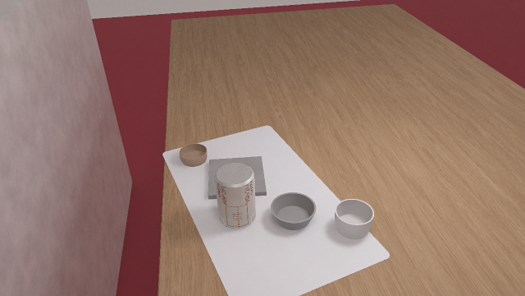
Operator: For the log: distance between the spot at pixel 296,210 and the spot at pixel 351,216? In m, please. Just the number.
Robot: 0.109
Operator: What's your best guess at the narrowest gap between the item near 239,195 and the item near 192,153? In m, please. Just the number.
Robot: 0.160
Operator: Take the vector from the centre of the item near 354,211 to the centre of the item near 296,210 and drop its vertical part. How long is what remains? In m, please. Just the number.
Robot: 0.116
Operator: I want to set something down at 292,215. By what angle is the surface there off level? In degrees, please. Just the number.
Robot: 0
